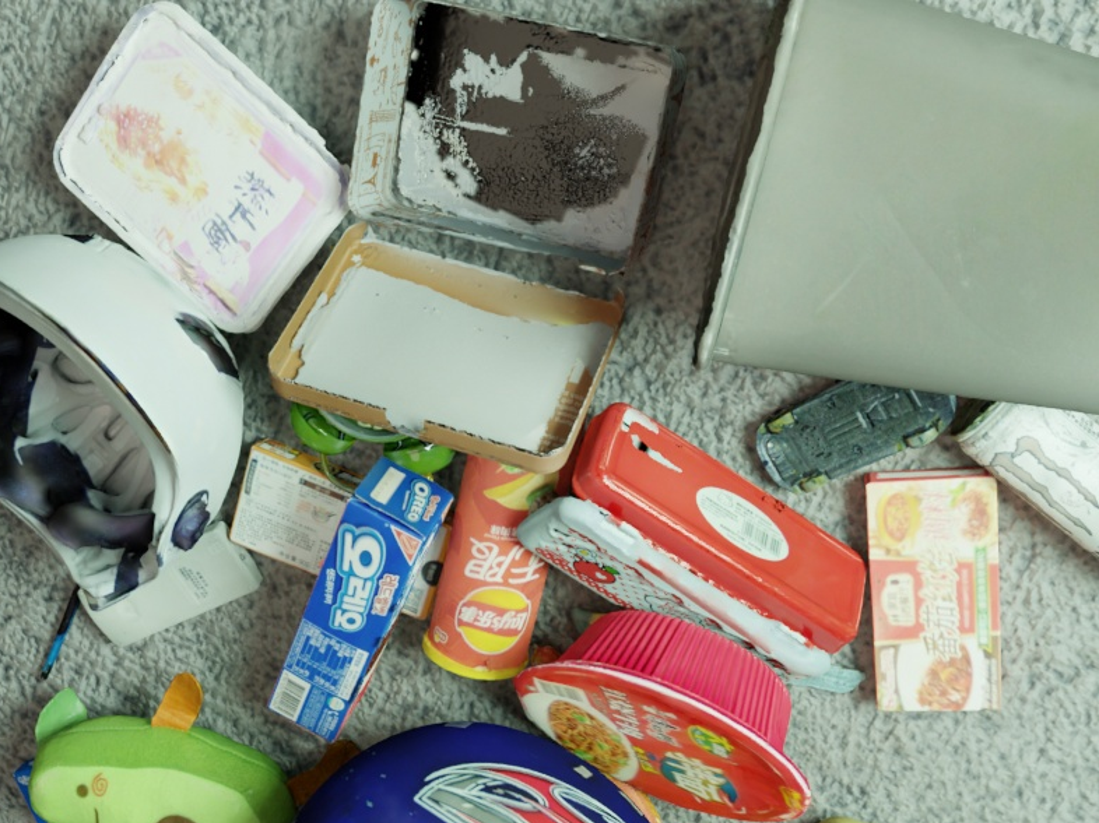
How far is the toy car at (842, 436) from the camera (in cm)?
76.7
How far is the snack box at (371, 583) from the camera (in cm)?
84.5
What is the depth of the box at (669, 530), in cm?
78.6
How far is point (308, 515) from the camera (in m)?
0.869
